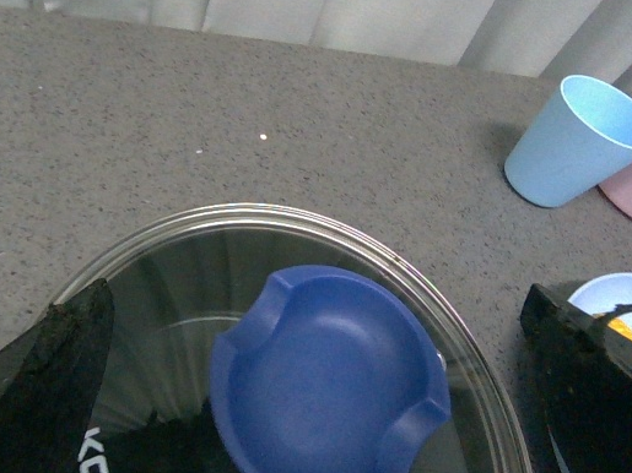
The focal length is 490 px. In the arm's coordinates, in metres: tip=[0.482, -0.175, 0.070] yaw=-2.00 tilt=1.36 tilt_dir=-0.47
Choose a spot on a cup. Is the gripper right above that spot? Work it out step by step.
Cup: at (589, 131)
Going straight down, the gripper lands at: (287, 358)
Offset right in the picture ≈ 0.225 m
Offset up in the picture ≈ 0.220 m
Picture right, in the arm's axes = (cos(yaw), sin(yaw)) = (cos(-2.00), sin(-2.00)) = (-0.416, -0.909)
Picture up, in the arm's axes = (-sin(yaw), cos(yaw)) = (0.909, -0.416)
Move = offset right × picture right + offset up × picture up = 0.225 × (-0.416, -0.909) + 0.220 × (0.909, -0.416) = (0.106, -0.296) m
Goal = tip + move = (0.482, -0.175) + (0.106, -0.296) = (0.588, -0.471) m
Length of the move = √(0.106² + (-0.296)²) = 0.314 m
Lined up (within 0.02 m)? 0.314 ≥ 0.02, so no
